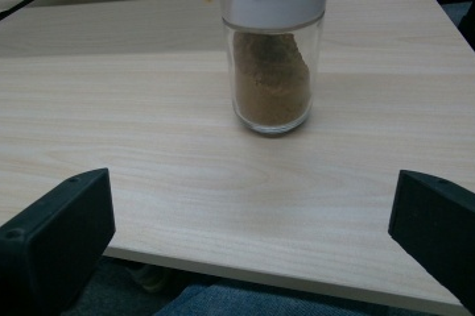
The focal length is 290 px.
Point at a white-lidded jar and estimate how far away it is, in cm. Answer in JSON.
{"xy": [272, 26], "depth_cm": 14.6}
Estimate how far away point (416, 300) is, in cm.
12.2
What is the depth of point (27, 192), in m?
0.192
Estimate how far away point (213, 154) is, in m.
0.196
